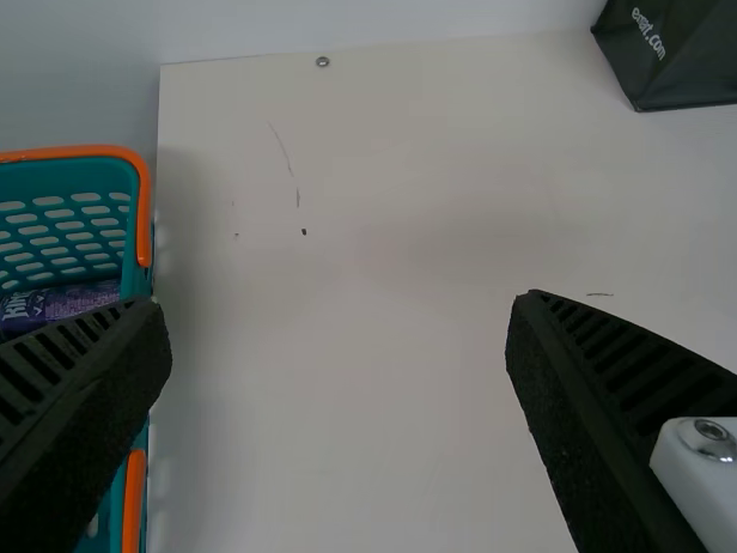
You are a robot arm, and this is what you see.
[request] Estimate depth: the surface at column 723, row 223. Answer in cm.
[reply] 42.0 cm, roughly.
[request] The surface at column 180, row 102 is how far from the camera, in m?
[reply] It's 0.461 m away.
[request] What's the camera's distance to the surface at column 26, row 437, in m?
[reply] Looks like 0.072 m.
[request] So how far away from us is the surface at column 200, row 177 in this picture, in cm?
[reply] The depth is 42.6 cm.
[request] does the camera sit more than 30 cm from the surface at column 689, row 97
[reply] yep
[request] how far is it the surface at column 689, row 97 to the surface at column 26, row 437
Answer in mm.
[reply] Roughly 587 mm.
